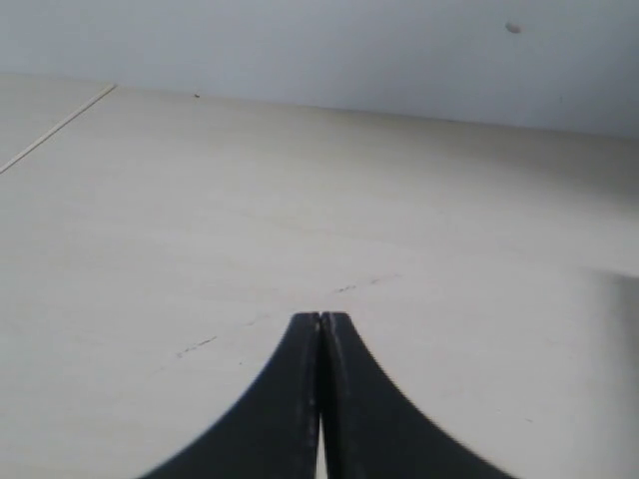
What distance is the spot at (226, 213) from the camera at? 43 cm.
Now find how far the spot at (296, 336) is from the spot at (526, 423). 22 cm.
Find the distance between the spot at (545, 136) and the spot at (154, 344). 52 cm.
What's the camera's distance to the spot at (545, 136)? 61 cm.
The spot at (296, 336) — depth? 10 cm.
